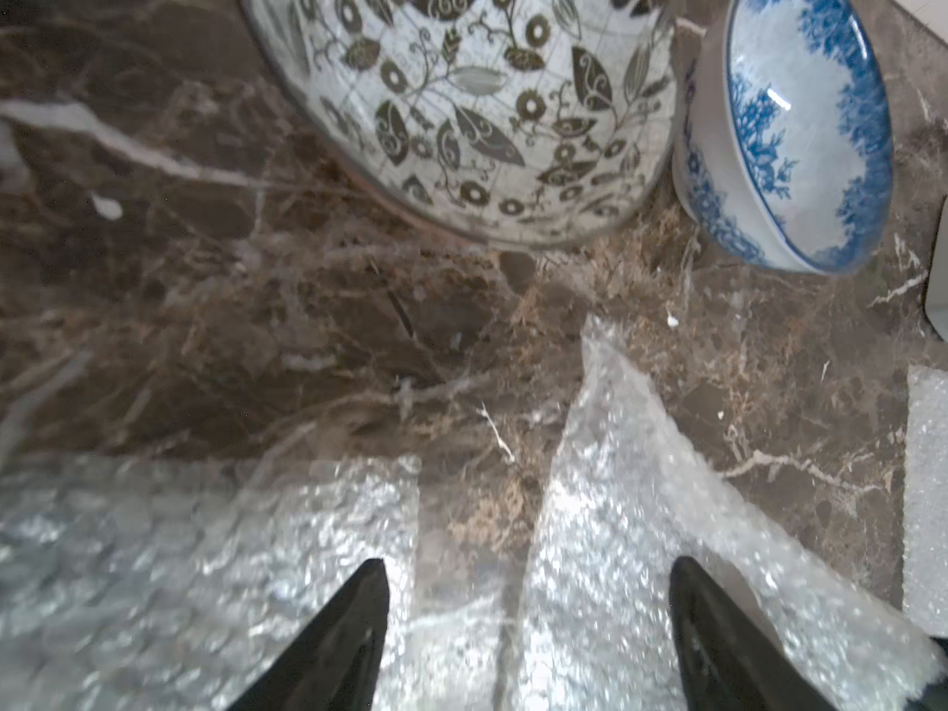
how far forward must the claw go to be level with the leaf-pattern bowl near 487,110
(in cm) -> 10.5
For alignment with the leaf-pattern bowl near 487,110, how much vertical motion in the tool frame does the gripper need, in cm? -> up: 9.7
is the gripper right of the leaf-pattern bowl near 487,110
True or false? -> True.
